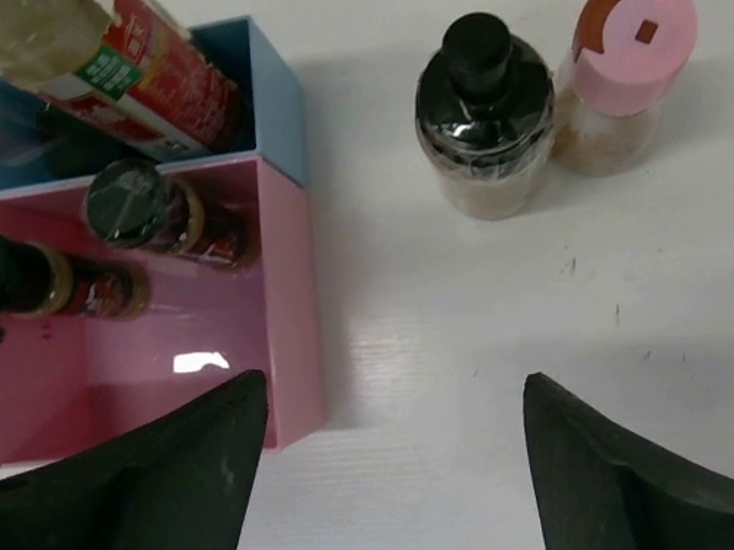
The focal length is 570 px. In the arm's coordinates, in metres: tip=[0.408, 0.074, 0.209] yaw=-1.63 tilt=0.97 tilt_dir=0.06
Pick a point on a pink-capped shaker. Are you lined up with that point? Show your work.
Pink-capped shaker: pixel (637, 25)
Spot straight below the gripper: (465, 371)
Offset right in the picture ≈ 0.081 m
Offset up in the picture ≈ 0.139 m
Picture right, in the arm's axes = (cos(yaw), sin(yaw)) = (cos(-1.63), sin(-1.63)) = (-0.059, -0.998)
Picture up, in the arm's axes = (-sin(yaw), cos(yaw)) = (0.998, -0.059)
Move = offset right · picture right + offset up · picture up = 0.081 · (-0.059, -0.998) + 0.139 · (0.998, -0.059) = (0.134, -0.089) m
New position = tip + move = (0.408, 0.074) + (0.134, -0.089) = (0.542, -0.015) m
Distance to move = √(0.134² + (-0.089)²) = 0.161 m
Lined up (within 0.02 m)? 0.161 ≥ 0.02, so no
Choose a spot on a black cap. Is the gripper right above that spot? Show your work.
Black cap: pixel (128, 200)
Spot straight below the gripper: (465, 371)
Offset right in the picture ≈ -0.138 m
Offset up in the picture ≈ 0.078 m
Picture right, in the arm's axes = (cos(yaw), sin(yaw)) = (cos(-1.63), sin(-1.63)) = (-0.059, -0.998)
Picture up, in the arm's axes = (-sin(yaw), cos(yaw)) = (0.998, -0.059)
Move = offset right · picture right + offset up · picture up = -0.138 · (-0.059, -0.998) + 0.078 · (0.998, -0.059) = (0.086, 0.133) m
New position = tip + move = (0.408, 0.074) + (0.086, 0.133) = (0.494, 0.207) m
Distance to move = √(0.086² + 0.133²) = 0.158 m
Lined up (within 0.02 m)? 0.158 ≥ 0.02, so no
